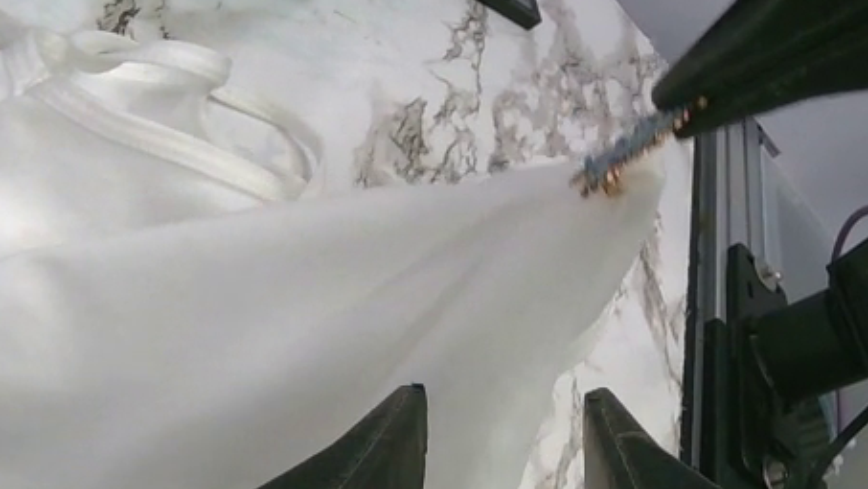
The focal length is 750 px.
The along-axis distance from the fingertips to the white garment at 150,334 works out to 4 centimeters.
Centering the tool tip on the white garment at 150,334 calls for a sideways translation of 10 centimeters to the left.
